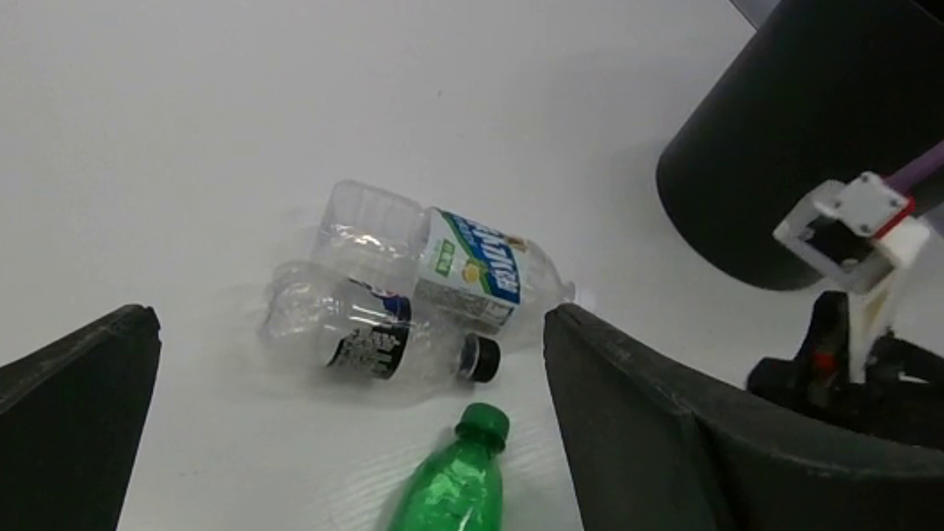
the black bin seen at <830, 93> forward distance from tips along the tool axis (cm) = 27.8
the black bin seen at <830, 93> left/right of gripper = right
